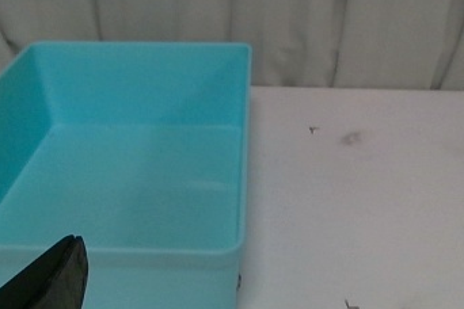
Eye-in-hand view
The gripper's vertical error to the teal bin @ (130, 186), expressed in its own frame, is 24.6 cm down.
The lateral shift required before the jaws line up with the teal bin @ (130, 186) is 12.1 cm left.
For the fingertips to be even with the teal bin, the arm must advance 35.0 cm.
